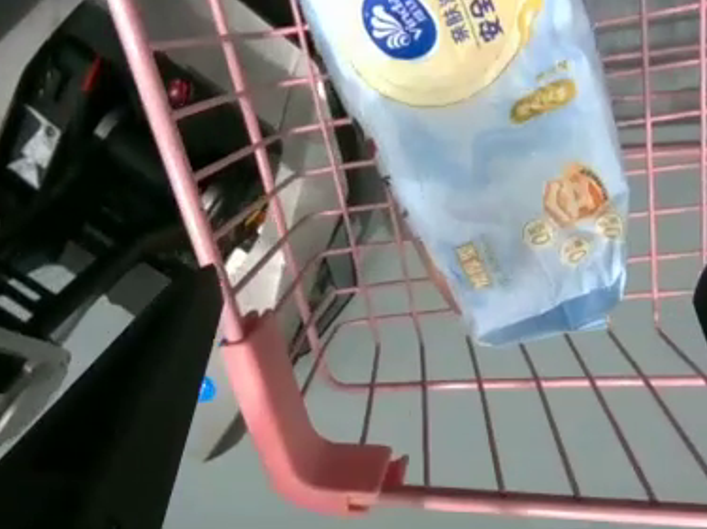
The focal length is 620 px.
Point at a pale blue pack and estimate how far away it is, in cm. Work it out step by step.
Position in the image: (464, 140)
Opposite edges: (380, 167), (609, 107)
Size in pixels = √((609 - 380)² + (167 - 107)²) = 237 px
Real size ≈ 7.9 cm
Distance from the camera = focal length × real size / size in pixels = 620 × 7.9 / 237 = 20.7 cm
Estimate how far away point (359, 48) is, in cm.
20.2
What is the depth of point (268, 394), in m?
0.237
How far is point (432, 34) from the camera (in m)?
0.198
